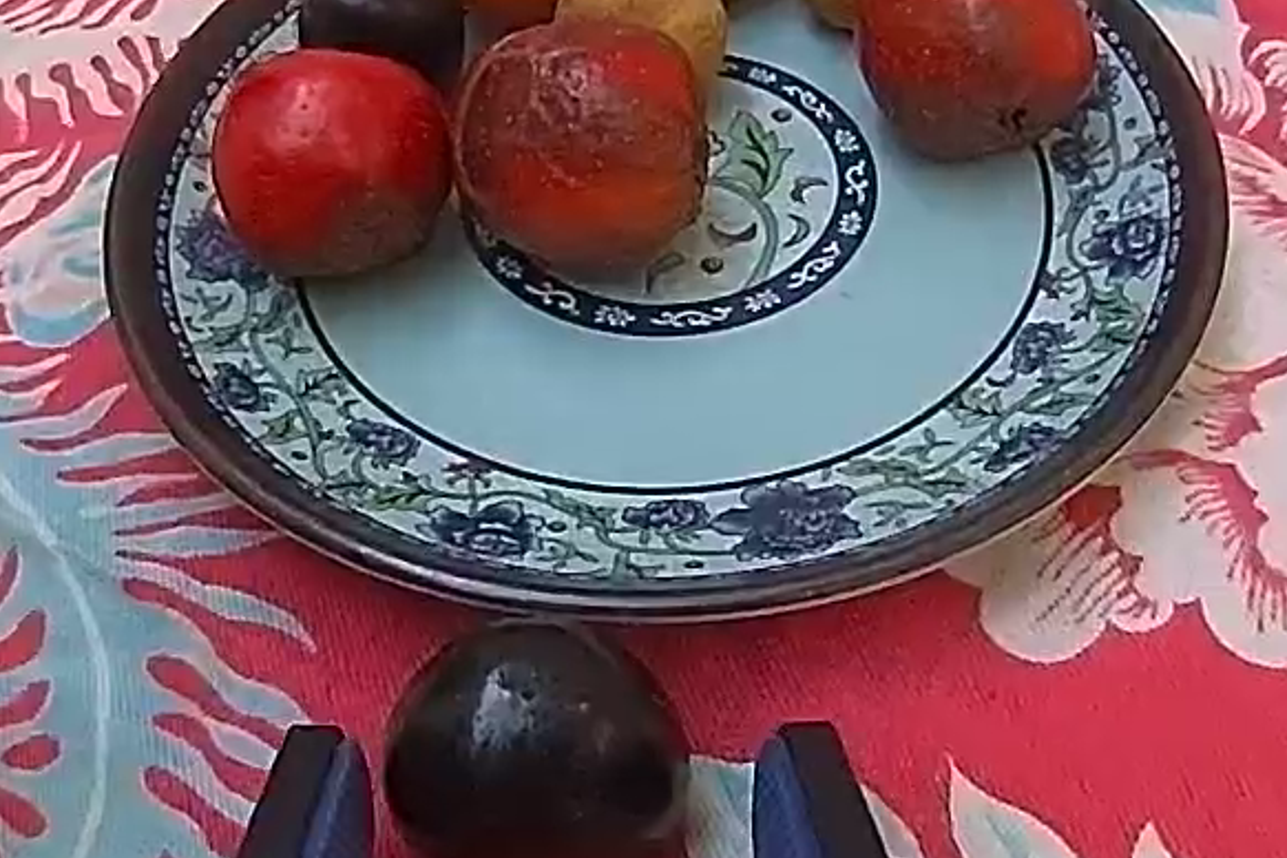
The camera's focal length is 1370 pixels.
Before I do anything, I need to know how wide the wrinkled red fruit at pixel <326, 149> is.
~3.0 cm
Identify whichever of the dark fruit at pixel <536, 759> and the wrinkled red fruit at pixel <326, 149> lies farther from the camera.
The wrinkled red fruit
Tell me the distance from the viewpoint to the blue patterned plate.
~16.2 cm
